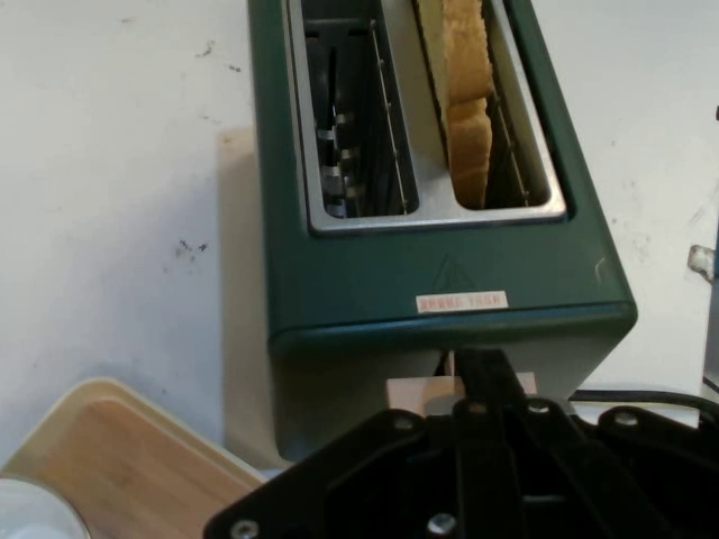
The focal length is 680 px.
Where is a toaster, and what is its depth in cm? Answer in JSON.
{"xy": [390, 275], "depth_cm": 23.1}
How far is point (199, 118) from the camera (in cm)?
48.1
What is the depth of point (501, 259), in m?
0.24
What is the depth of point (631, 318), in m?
0.23
